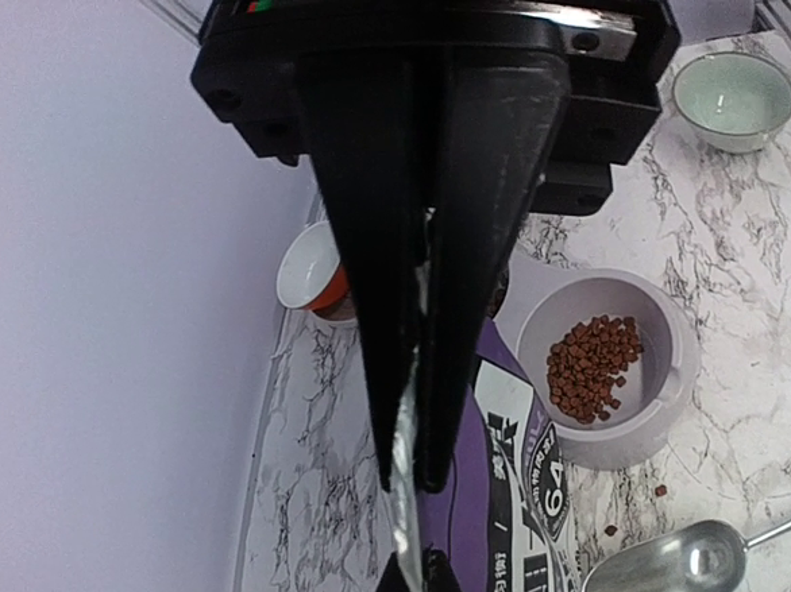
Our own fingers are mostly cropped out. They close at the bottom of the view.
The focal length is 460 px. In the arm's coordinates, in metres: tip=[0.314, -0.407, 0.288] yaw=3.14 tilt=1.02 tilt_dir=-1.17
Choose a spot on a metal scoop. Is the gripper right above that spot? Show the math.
Metal scoop: at (663, 579)
Going straight down, the gripper lands at: (489, 562)
Gap right in the image ≈ 0.036 m
Gap up in the image ≈ -0.033 m
Image right, in the arm's axes = (cos(yaw), sin(yaw)) = (cos(3.14), sin(3.14)) = (-1.000, 0.002)
Image up, in the arm's axes = (-sin(yaw), cos(yaw)) = (-0.002, -1.000)
Move = gap right × image right + gap up × image up = 0.036 × (-1.000, 0.002) + (-0.033) × (-0.002, -1.000) = (-0.036, 0.033) m
Target = tip + move = (0.314, -0.407) + (-0.036, 0.033) = (0.278, -0.374) m
Distance to move = √((-0.036)² + 0.033²) = 0.049 m
Lined up (within 0.02 m)? 0.049 ≥ 0.02, so no
